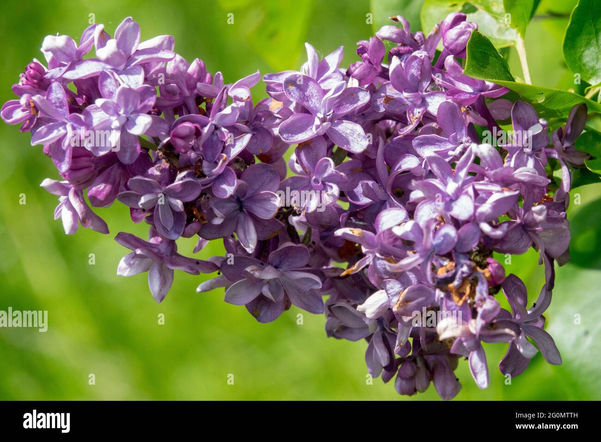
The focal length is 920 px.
At its longest, the individual lilac floret @ (122, 52) measures roughly 2.2 centimetres.
